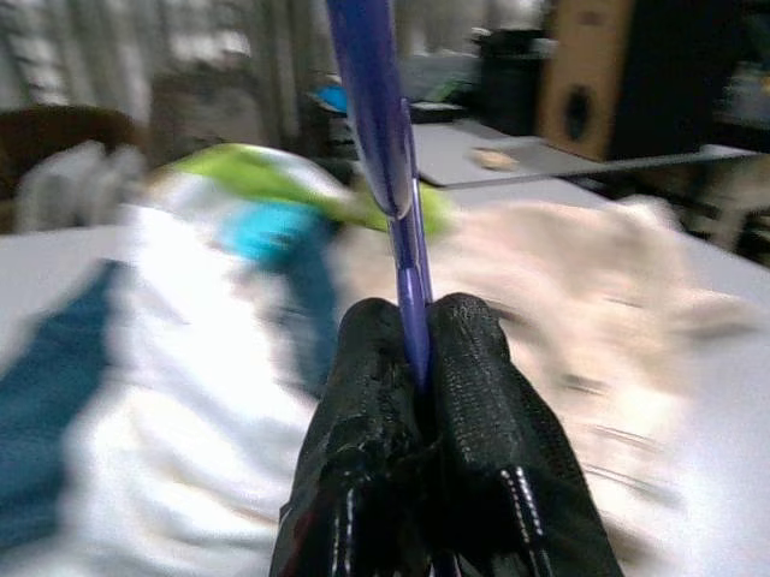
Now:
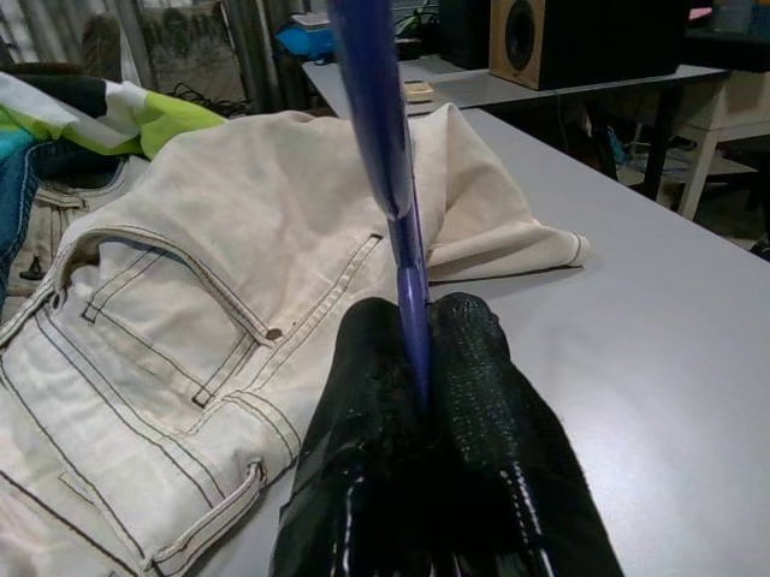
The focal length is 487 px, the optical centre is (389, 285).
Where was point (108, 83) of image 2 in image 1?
hidden
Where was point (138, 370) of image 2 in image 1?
hidden
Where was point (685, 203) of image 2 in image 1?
hidden
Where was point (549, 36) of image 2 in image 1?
[611, 118]
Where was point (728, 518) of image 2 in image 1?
out of view
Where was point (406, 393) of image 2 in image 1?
on the gripper
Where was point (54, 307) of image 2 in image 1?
hidden
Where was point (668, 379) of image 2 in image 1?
out of view
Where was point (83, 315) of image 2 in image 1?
hidden
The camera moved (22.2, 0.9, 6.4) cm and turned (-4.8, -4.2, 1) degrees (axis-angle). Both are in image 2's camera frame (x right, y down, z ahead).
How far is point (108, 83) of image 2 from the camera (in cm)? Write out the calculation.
Same point in image 1: hidden, so can't triangulate
Depth ≈ 36.3 cm
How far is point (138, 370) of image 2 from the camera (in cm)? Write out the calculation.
Same point in image 1: hidden, so can't triangulate
Depth ≈ 23.3 cm
